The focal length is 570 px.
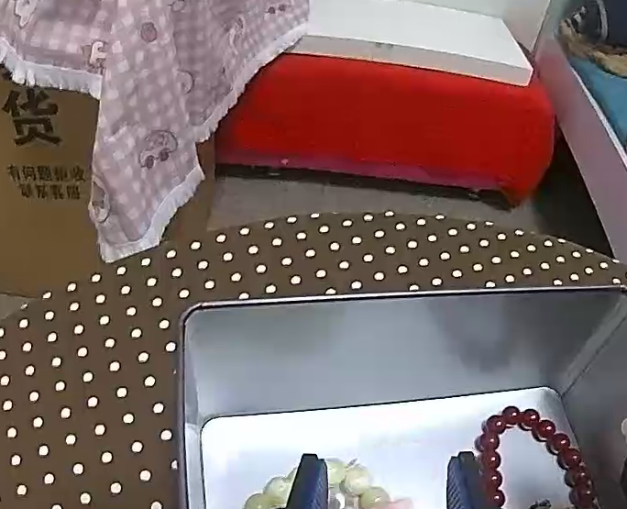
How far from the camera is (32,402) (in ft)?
0.648

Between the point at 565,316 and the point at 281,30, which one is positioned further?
the point at 281,30

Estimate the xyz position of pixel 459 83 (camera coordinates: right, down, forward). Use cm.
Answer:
(30.2, -37.2, 115.4)

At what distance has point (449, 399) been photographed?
0.208m

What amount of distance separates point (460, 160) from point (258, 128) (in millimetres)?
473

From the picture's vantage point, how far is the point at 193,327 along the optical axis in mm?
150

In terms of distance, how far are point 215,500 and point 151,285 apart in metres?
0.101

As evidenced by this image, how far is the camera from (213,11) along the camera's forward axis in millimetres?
866

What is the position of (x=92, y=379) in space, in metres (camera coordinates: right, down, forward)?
(-0.088, 0.046, 0.207)

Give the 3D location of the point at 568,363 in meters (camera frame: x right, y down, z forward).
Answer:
(0.097, 0.040, 0.198)

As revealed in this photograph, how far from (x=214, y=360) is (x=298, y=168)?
1.212 m

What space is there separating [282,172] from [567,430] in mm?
1262

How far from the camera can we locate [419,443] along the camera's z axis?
0.196m

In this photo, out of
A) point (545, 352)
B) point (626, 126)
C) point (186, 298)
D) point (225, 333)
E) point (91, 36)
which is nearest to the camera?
point (225, 333)

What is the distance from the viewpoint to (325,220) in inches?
10.87

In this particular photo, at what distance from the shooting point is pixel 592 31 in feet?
3.664

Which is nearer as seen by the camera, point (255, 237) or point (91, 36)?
point (255, 237)

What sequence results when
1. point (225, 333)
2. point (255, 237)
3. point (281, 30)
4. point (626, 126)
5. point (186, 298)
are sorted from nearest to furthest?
point (225, 333) → point (186, 298) → point (255, 237) → point (626, 126) → point (281, 30)

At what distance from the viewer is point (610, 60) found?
1.118 metres

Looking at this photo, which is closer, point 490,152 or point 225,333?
point 225,333

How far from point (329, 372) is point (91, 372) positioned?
0.322ft

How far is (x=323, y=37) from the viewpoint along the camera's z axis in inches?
44.89

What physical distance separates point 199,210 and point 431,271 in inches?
39.21
